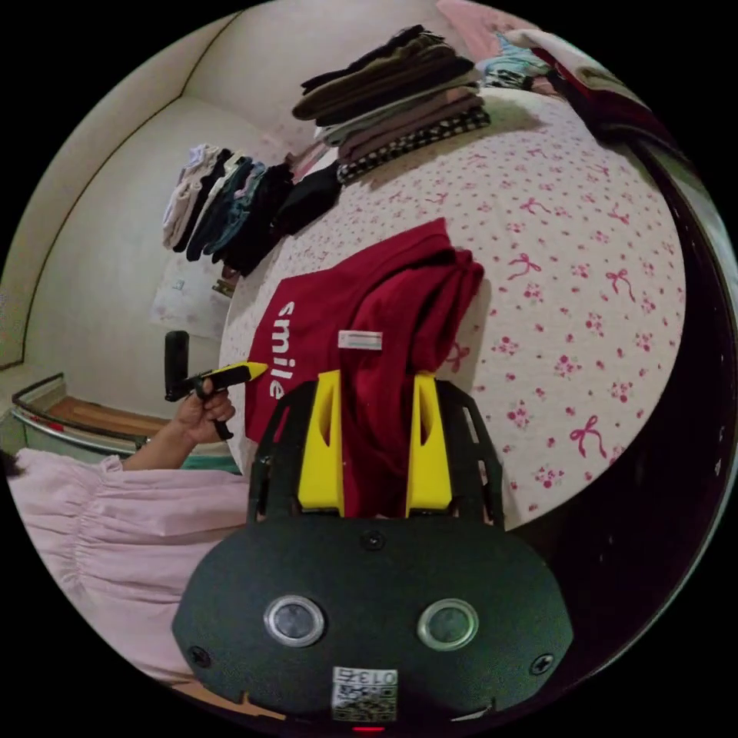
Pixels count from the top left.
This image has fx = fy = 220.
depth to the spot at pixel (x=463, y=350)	20.0 cm
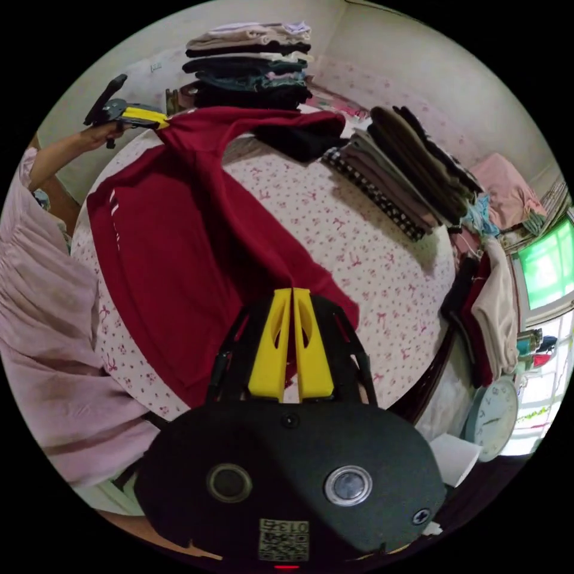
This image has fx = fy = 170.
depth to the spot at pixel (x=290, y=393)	26.2 cm
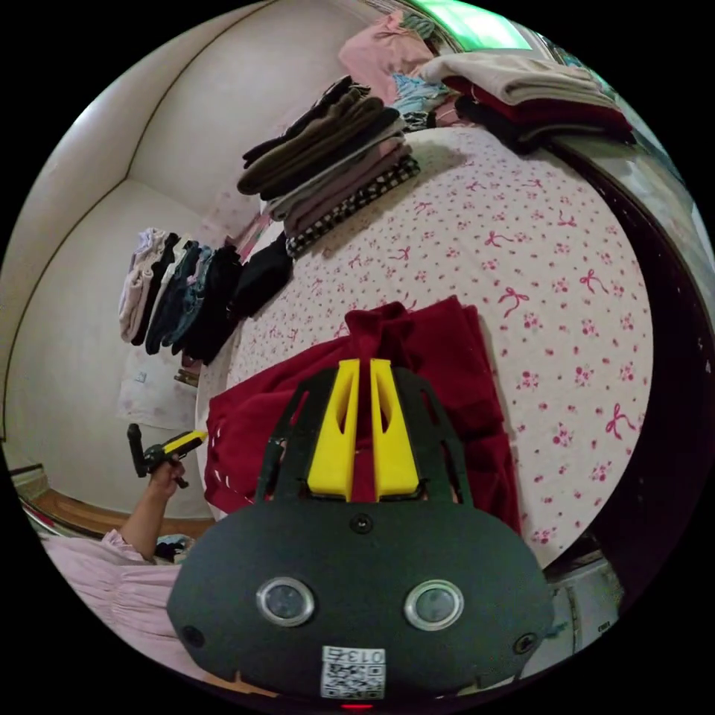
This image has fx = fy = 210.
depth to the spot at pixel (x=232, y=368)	60.8 cm
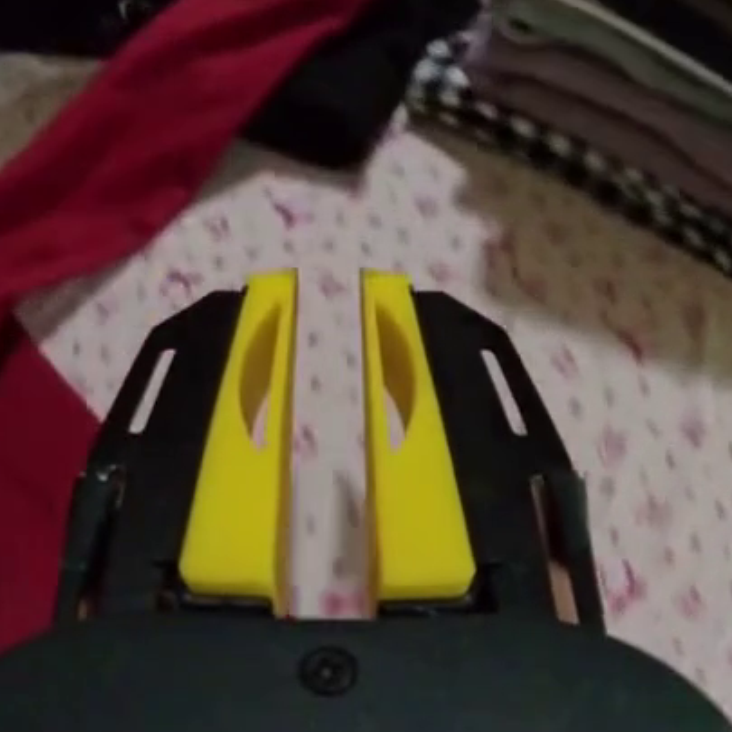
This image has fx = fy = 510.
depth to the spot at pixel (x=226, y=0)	31.0 cm
